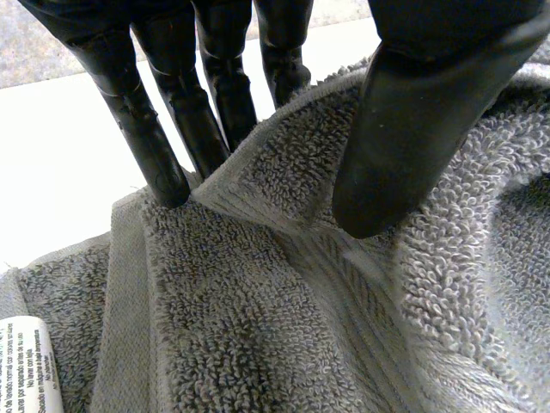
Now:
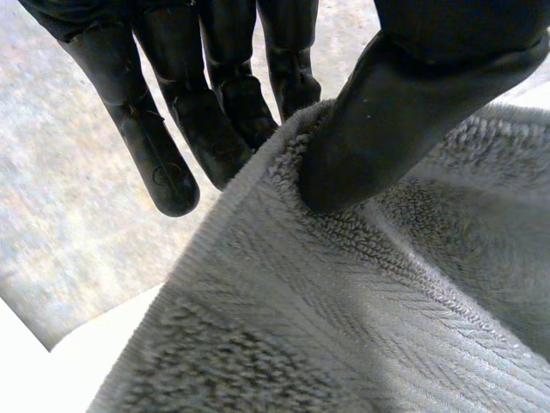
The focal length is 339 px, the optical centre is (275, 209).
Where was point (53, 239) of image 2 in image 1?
out of view
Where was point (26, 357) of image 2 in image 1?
out of view
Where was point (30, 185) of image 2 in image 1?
out of view
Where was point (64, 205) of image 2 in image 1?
out of view
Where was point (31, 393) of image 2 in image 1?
out of view
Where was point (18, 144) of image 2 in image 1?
out of view
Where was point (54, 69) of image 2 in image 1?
out of view
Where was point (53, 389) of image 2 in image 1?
out of view
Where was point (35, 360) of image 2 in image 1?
out of view
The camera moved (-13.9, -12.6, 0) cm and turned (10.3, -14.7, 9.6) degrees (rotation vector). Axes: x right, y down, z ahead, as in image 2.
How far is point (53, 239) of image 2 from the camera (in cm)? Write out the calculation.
Same point in image 1: out of view, so can't triangulate
Depth ≈ 52.6 cm
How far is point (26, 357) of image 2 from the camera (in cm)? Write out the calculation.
Same point in image 1: out of view, so can't triangulate
Depth ≈ 50.5 cm
